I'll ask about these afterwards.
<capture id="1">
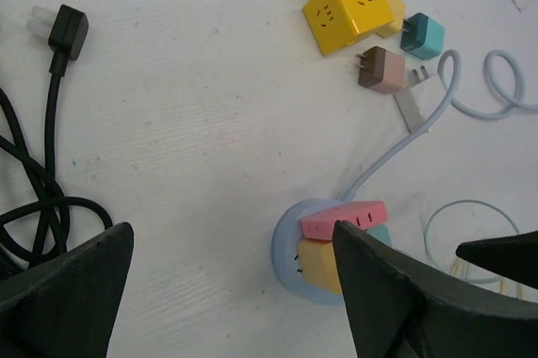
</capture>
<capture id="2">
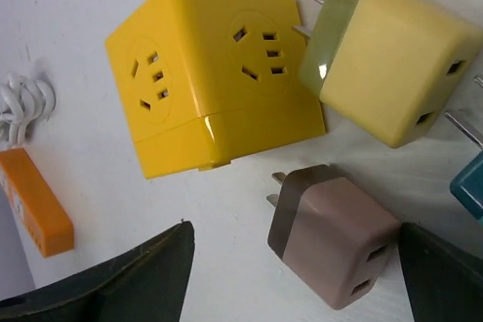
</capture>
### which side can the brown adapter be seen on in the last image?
right

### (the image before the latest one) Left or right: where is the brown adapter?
right

